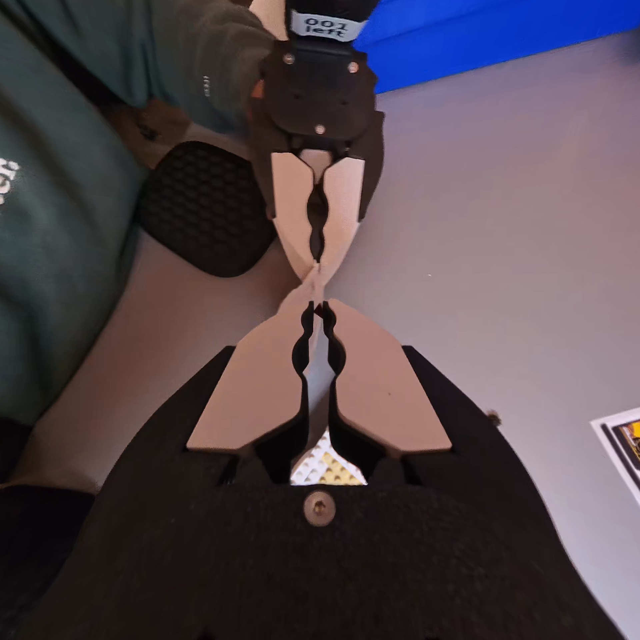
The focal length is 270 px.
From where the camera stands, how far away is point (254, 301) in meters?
0.269

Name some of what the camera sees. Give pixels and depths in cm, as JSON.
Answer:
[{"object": "blue box", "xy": [485, 41], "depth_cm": 24.3}, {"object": "paper", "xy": [308, 287], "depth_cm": 17.2}]

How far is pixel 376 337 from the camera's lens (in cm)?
10.0

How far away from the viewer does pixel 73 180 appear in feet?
0.835

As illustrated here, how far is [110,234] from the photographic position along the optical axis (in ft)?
0.933

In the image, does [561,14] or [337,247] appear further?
[561,14]

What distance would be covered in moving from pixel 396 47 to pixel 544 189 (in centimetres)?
18.3

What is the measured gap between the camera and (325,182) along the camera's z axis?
0.183m

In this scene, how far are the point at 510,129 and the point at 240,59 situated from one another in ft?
0.837

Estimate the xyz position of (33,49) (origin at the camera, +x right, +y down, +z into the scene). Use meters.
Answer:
(-0.242, -0.228, 0.227)

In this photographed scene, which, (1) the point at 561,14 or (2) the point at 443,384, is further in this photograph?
(1) the point at 561,14

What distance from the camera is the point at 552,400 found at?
0.640 ft

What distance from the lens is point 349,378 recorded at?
83mm

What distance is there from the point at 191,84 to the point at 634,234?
42.8 centimetres

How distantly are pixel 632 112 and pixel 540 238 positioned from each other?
13.5cm

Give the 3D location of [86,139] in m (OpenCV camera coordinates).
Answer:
(-0.226, -0.174, 0.260)

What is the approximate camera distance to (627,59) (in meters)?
0.235

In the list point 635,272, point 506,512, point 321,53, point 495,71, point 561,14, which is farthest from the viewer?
point 495,71
